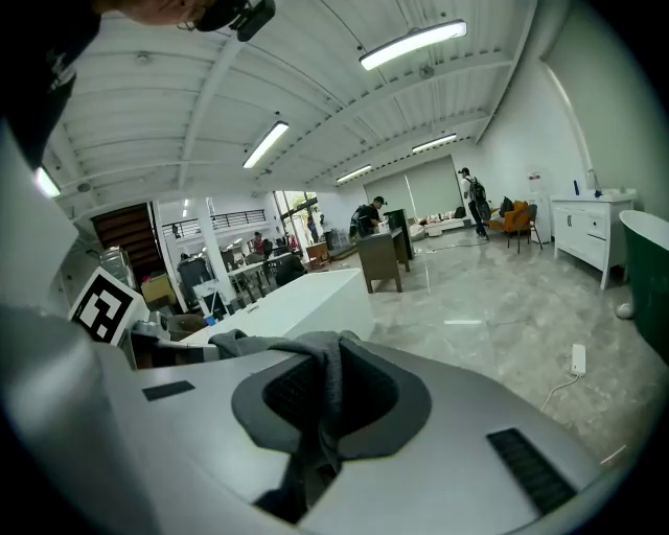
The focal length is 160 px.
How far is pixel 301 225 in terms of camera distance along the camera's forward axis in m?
5.015

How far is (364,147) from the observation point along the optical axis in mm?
3510

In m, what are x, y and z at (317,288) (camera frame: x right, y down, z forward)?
(-0.140, 0.203, 1.158)

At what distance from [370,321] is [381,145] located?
4125 mm

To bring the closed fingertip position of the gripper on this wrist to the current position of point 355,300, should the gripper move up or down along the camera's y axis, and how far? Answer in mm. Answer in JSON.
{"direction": "down", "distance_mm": 236}

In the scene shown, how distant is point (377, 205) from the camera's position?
10.163ft

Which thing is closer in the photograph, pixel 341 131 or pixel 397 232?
pixel 397 232

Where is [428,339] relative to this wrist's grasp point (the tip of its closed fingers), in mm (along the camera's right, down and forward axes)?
(673, 510, 882)

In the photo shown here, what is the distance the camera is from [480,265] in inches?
67.15

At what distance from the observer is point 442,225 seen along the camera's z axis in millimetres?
4502

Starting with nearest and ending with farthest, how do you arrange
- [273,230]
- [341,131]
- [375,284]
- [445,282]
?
[445,282] → [375,284] → [341,131] → [273,230]

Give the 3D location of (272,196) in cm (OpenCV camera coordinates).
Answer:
(-216.4, -219.4, 495.0)

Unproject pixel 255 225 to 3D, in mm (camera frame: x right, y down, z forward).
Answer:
(-2724, -1233, 4959)

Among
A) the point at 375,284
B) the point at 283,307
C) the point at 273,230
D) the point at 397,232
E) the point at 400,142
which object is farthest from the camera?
the point at 273,230

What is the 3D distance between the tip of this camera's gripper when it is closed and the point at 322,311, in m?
0.775

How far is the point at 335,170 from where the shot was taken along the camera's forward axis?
433.4 cm

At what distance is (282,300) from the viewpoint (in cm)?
111.1

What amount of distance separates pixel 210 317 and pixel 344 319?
3.039ft

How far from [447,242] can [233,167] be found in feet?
16.758

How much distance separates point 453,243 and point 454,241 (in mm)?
182

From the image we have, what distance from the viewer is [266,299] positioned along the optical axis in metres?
1.244

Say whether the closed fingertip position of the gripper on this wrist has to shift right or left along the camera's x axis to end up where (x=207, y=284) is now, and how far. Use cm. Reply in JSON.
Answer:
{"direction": "left", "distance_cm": 217.3}

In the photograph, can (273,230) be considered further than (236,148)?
Yes

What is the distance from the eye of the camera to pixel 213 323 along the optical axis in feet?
2.969

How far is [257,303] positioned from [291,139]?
2957 millimetres

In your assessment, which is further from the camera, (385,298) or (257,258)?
(257,258)

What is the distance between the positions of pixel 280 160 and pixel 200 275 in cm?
294.9
